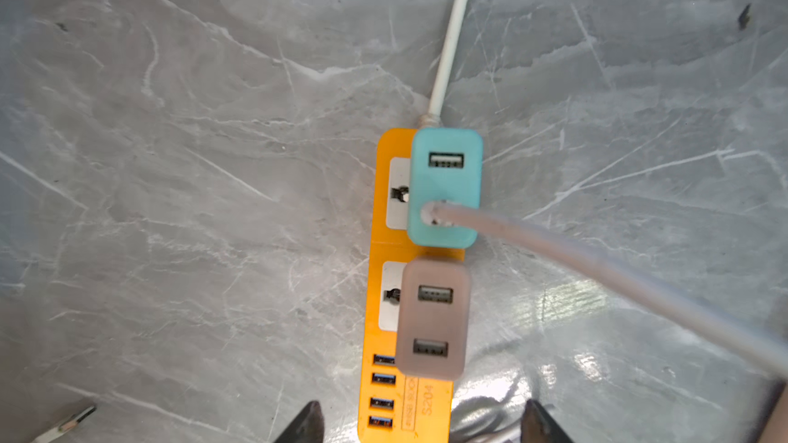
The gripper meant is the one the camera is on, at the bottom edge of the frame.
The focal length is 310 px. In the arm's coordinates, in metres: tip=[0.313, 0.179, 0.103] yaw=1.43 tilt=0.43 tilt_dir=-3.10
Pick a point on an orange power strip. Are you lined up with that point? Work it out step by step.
Orange power strip: at (403, 425)
Spot straight below the gripper: (438, 325)
Error right in the image ≈ -0.016 m
Error up in the image ≈ -0.042 m
Image right, in the arm's axes = (cos(yaw), sin(yaw)) = (cos(1.43), sin(1.43)) = (0.140, 0.990)
Image up, in the arm's axes = (-sin(yaw), cos(yaw)) = (-0.990, 0.140)
Move = error right × image right + error up × image up = -0.016 × (0.140, 0.990) + (-0.042) × (-0.990, 0.140) = (0.039, -0.022) m
Goal = tip + move = (0.313, 0.179) + (0.039, -0.022) = (0.352, 0.157) m
Length of the move = √(0.039² + (-0.022)²) = 0.045 m
Lined up (within 0.02 m)? 0.045 ≥ 0.02, so no
